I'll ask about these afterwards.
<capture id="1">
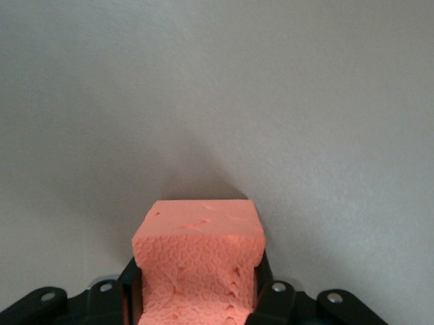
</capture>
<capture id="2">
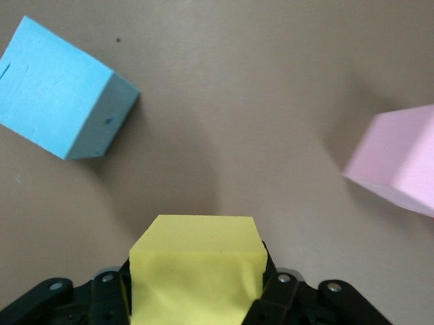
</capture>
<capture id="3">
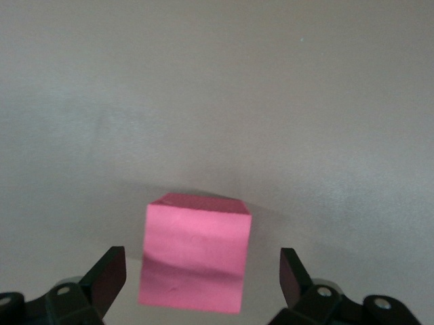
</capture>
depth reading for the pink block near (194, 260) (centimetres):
15.0
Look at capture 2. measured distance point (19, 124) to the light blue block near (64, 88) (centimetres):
3.3
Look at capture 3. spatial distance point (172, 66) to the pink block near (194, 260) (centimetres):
14.7
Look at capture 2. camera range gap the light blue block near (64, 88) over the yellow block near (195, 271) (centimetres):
3.7
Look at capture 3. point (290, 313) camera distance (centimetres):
8.5
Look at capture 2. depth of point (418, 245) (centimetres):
23.2
